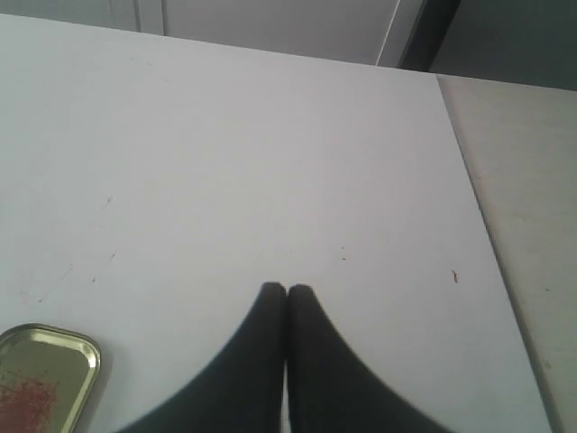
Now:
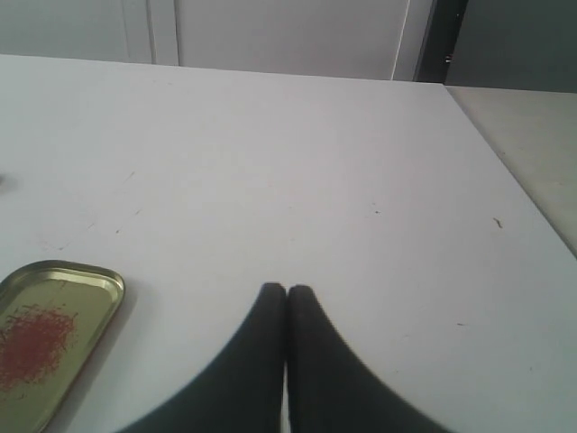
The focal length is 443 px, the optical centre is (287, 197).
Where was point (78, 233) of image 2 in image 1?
[55, 281]
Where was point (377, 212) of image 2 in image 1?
[343, 258]
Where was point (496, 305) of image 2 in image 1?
[435, 374]
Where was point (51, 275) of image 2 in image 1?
[33, 336]
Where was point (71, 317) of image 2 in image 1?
[53, 386]
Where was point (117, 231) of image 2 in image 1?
[93, 279]
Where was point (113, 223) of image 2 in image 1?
[88, 268]
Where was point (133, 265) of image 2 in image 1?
[109, 323]
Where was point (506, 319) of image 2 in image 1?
[441, 391]
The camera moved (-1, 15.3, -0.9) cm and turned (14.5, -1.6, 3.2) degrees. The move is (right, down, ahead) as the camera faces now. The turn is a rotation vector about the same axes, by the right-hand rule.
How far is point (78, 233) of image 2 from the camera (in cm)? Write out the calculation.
Same point in image 1: (55, 281)
Lens distortion: small
Corrected for the turn = (55, 281) rotated by (-14.5, 1.6, -3.2) degrees = (59, 418)
Shift in y = 418 - 233 = 185 px
Pixels from centre = 418 - 197 = 221 px
Depth = (focal length * move down - pixels from centre * move ahead) / shift = (443 * 15.3 - 221 * (-0.9)) / 185 = (6777.9 - (-198.9)) / 185 = 6976.8 / 185 = 37.7 cm
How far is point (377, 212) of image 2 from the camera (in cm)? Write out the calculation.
Same point in image 1: (343, 258)
Lens distortion: small
Corrected for the turn = (343, 258) rotated by (-14.5, 1.6, -3.2) degrees = (367, 376)
Shift in y = 376 - 212 = 164 px
Pixels from centre = 376 - 197 = 179 px
Depth = (focal length * move down - pixels from centre * move ahead) / shift = (443 * 15.3 - 179 * (-0.9)) / 164 = (6777.9 - (-161.1)) / 164 = 6939 / 164 = 42.3 cm
